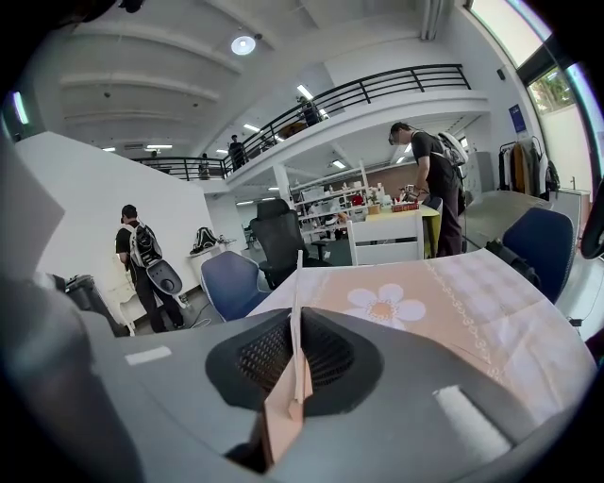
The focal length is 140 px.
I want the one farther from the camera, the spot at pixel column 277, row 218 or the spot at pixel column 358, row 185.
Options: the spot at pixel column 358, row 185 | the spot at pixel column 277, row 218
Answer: the spot at pixel column 358, row 185
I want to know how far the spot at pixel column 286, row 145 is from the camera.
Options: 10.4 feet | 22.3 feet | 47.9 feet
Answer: 10.4 feet
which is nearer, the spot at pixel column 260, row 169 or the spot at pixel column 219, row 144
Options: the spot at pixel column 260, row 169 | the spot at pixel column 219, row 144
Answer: the spot at pixel column 260, row 169
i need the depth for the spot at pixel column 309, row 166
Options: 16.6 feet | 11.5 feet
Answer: 16.6 feet
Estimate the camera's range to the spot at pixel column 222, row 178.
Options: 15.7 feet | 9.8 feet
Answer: 15.7 feet
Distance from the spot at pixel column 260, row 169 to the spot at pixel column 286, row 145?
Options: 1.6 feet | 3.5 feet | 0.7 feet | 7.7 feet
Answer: 3.5 feet
